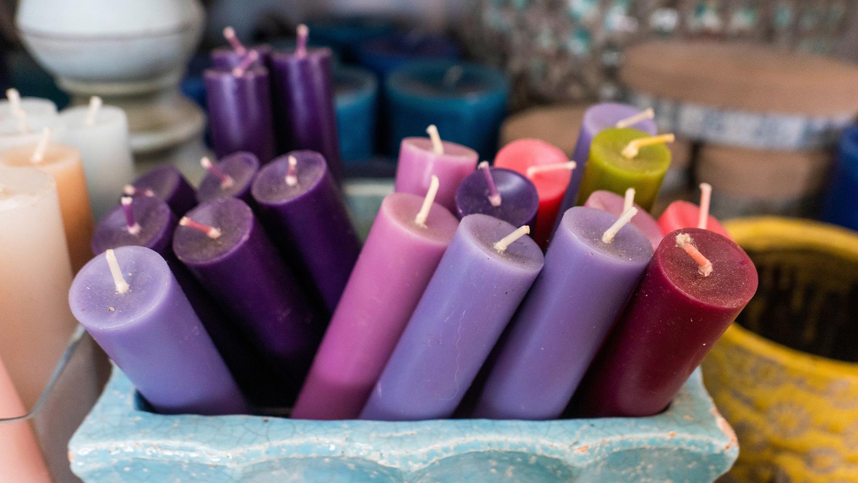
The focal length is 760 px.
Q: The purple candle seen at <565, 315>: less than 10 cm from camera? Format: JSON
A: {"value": false}
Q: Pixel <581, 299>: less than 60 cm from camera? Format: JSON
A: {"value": true}
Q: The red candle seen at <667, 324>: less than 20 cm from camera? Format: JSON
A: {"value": false}
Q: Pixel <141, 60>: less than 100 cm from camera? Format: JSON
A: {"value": true}
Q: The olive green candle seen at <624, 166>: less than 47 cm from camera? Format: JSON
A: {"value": true}
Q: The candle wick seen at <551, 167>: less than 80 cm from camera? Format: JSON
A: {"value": true}
